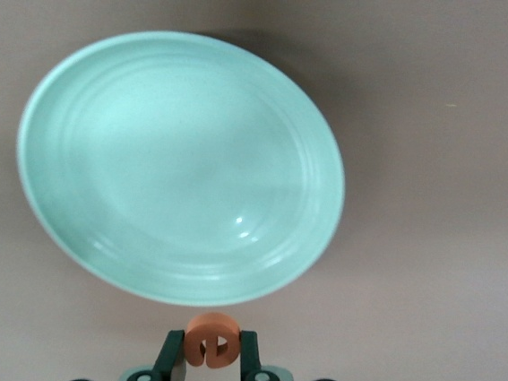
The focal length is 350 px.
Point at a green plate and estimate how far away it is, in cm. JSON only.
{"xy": [181, 169], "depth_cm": 22.5}
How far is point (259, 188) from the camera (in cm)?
22.9
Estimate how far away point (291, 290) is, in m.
0.300
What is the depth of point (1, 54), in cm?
19.1
